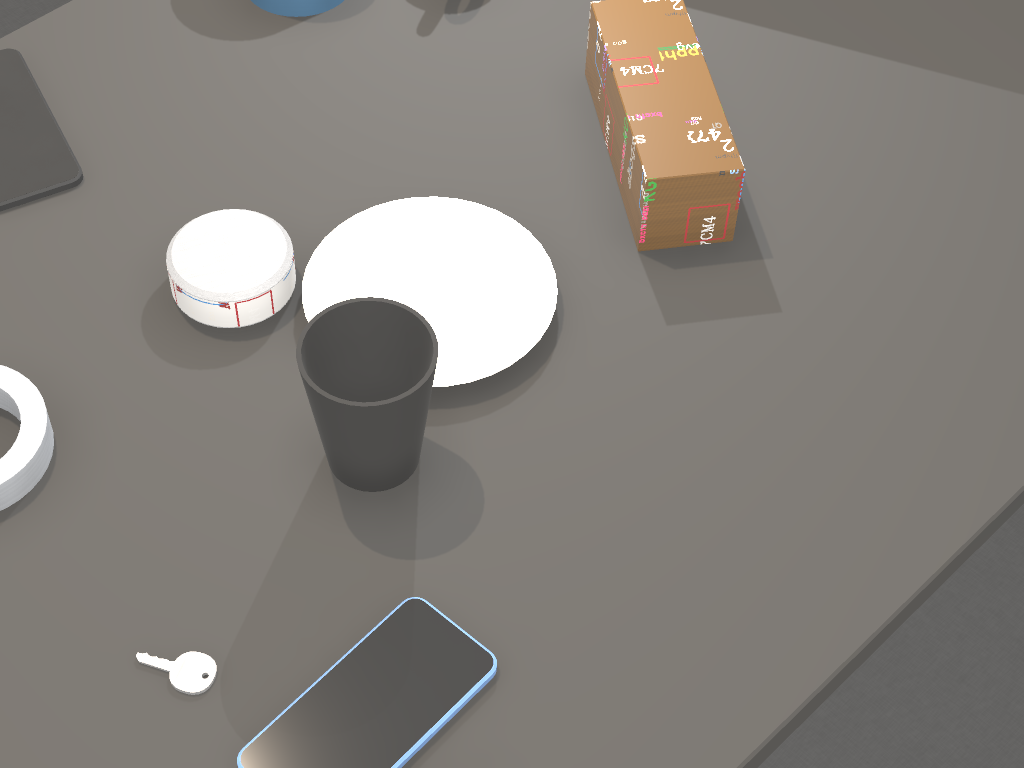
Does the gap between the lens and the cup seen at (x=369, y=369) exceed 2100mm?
No
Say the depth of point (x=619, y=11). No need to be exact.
About 1271mm from the camera.
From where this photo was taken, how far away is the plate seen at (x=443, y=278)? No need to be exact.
The camera is 1192mm from the plate seen at (x=443, y=278).
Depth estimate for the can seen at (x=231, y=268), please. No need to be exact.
Maybe 1151mm.
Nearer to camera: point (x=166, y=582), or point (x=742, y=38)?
Point (x=166, y=582) sits closer.
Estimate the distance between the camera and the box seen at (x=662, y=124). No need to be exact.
About 1196mm.
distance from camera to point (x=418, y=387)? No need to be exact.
Close to 1004mm.
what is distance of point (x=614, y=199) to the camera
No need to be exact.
Estimated at 1249mm.
